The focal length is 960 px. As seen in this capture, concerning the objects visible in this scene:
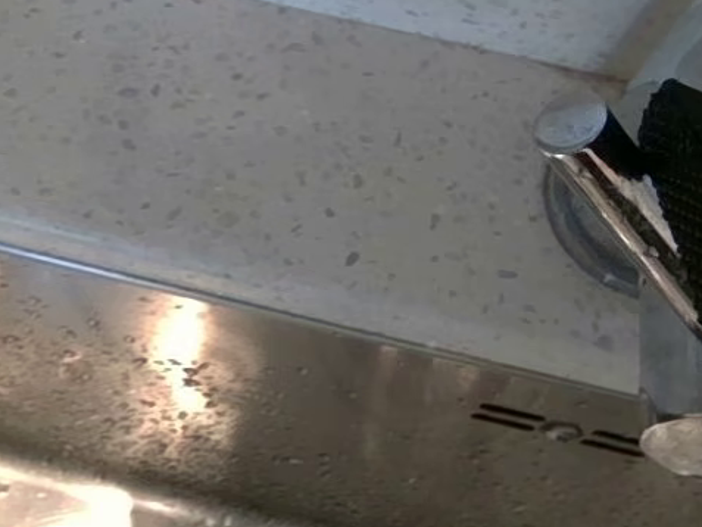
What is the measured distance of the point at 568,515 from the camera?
14.08 inches

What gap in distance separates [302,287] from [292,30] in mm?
80

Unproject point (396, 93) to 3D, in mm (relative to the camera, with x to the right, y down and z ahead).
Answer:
(12, -50, 281)

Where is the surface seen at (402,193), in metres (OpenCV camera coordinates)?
(0.013, -0.020, 0.271)

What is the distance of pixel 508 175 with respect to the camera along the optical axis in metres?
0.278

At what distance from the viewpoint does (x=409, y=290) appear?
26.2cm

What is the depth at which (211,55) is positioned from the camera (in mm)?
274

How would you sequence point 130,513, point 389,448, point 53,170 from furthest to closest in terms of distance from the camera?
point 130,513 → point 389,448 → point 53,170

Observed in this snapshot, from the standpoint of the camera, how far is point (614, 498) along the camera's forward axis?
1.100 feet

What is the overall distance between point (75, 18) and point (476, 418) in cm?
16.9

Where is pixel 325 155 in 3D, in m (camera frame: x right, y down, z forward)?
(-0.008, -0.031, 0.271)

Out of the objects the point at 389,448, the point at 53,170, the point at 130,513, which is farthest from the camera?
the point at 130,513

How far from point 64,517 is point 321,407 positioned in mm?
168

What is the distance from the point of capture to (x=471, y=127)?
28.2 cm

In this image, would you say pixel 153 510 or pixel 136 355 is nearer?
pixel 136 355

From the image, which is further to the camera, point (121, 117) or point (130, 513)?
point (130, 513)

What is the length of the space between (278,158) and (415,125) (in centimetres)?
4.1

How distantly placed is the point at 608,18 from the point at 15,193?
17.2 centimetres

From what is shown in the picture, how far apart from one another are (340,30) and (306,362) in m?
0.099

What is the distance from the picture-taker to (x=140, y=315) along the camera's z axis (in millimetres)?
269

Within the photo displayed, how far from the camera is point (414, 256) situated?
0.265 meters

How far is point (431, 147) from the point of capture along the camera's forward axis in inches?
10.92

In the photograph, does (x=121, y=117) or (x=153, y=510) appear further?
(x=153, y=510)
